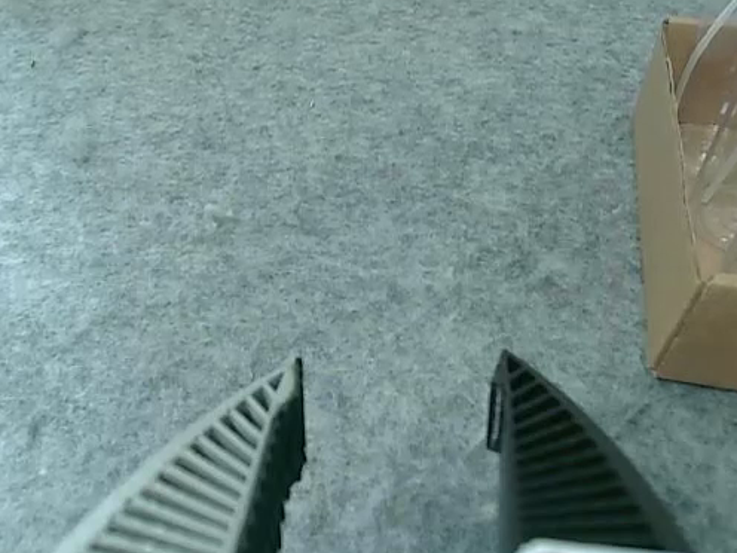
How far away does point (85, 66) sit from the point where this was shot?
40.8 centimetres.
Which one's further back, point (305, 529) or point (500, 211)?
Point (500, 211).
How far off is point (702, 121) from whoever took this picture?
33.0 centimetres.
Tell me: point (547, 31) or point (543, 486), which is nearer the camera?
Point (543, 486).
If I drew a straight line from point (574, 176) to point (305, 529), how long would it be?
20.5 centimetres.
What distance is point (574, 176) from the camera at?
32.2 centimetres.
What's the distance between point (702, 121) and point (85, 66)?
34.9 centimetres.
